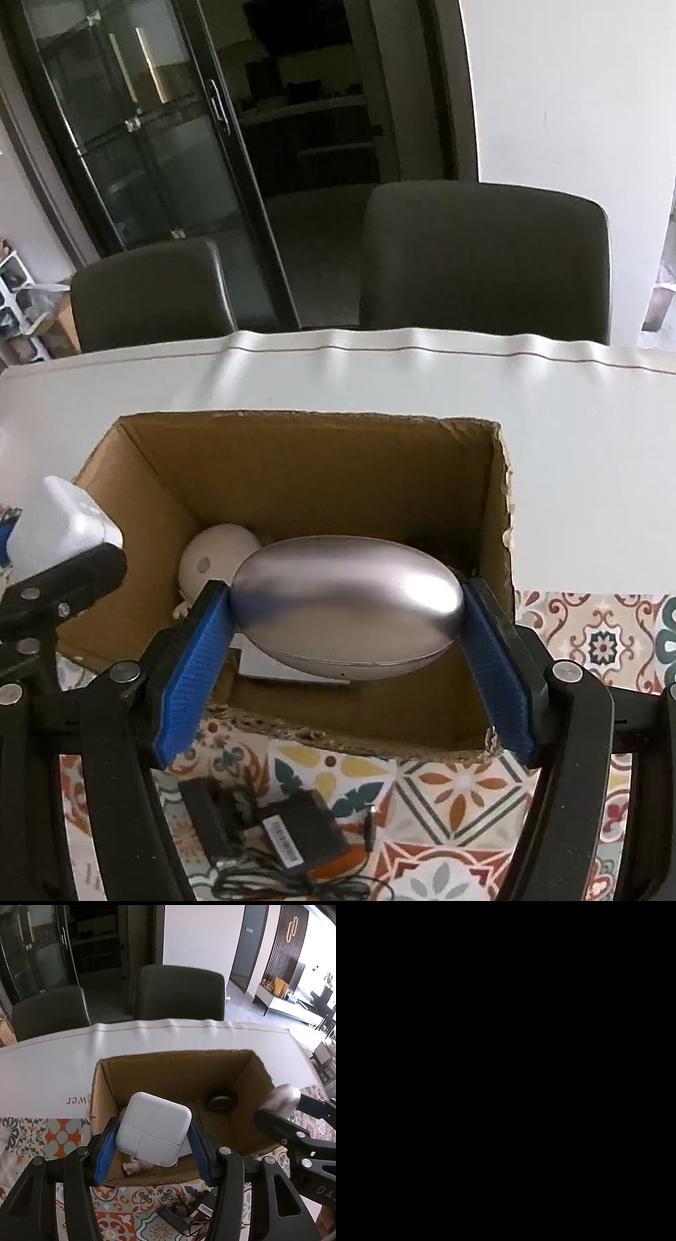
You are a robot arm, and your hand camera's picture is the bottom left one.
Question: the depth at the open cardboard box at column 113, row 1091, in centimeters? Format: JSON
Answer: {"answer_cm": 24.7}

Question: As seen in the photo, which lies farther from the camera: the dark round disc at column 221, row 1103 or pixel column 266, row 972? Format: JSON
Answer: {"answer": "pixel column 266, row 972"}

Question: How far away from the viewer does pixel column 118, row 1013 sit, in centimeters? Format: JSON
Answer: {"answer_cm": 163.5}

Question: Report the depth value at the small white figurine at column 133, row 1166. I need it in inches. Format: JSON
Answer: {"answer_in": 8.9}

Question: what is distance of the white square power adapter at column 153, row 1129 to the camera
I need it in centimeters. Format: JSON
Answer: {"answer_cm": 9.7}

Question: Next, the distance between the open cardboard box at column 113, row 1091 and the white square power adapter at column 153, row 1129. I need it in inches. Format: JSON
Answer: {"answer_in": 6.7}

